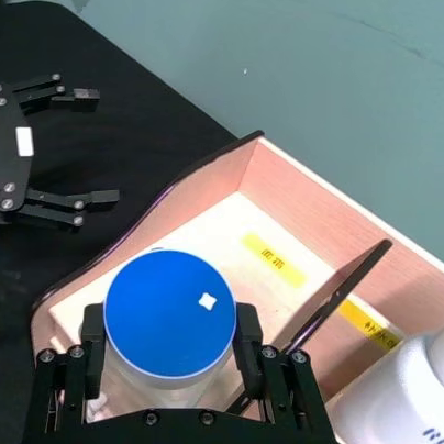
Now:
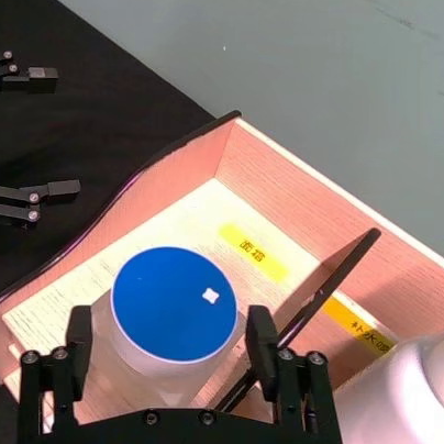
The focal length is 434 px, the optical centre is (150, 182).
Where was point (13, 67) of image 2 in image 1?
[60, 88]
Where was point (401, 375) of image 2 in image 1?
[407, 363]
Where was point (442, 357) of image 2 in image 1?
[442, 346]
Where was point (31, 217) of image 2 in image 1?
[76, 221]
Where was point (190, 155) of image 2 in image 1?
[218, 170]
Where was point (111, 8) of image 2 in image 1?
[138, 31]
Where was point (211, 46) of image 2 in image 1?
[233, 69]
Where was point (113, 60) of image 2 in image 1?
[139, 80]
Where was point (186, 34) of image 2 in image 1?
[209, 57]
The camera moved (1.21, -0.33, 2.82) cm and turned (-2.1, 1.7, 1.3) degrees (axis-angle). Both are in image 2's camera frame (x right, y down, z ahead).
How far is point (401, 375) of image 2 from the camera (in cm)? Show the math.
Match in image 1: (407, 363)
Lens distortion: small
Corrected for the turn = (407, 363) rotated by (2.1, -1.7, -1.3) degrees = (390, 336)
Parallax in y = 336 − 375 = -39 px
Pixels from centre = 336 − 182 = 154 px
Depth = (focal length × move down − pixels from centre × move ahead) / parallax = (434 × (-0.33) − 154 × 2.82) / (-39) = (-143.22 − 434.28) / (-39) = -577.5 / (-39) = 14.8 cm
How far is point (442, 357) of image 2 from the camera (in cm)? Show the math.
Match in image 1: (442, 346)
Lens distortion: small
Corrected for the turn = (442, 346) rotated by (2.1, -1.7, -1.3) degrees = (423, 319)
Parallax in y = 319 − 357 = -38 px
Pixels from centre = 319 − 182 = 137 px
Depth = (focal length × move down − pixels from centre × move ahead) / parallax = (434 × (-0.33) − 137 × 2.82) / (-38) = (-143.22 − 386.34) / (-38) = -529.56 / (-38) = 13.9 cm
